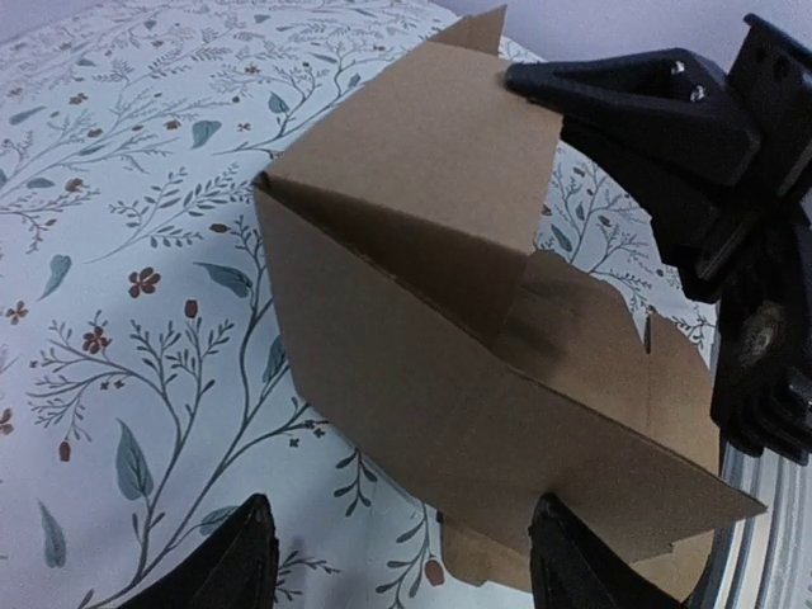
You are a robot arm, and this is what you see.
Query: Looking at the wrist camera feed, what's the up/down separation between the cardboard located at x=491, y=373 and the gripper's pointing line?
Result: Up: 39 mm
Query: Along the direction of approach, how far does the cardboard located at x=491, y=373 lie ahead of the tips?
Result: 7 mm
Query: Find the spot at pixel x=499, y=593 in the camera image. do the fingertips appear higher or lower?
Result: Higher
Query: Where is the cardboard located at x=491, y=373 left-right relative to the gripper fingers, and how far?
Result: Right: 17 mm
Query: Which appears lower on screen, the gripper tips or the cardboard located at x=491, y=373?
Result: The gripper tips
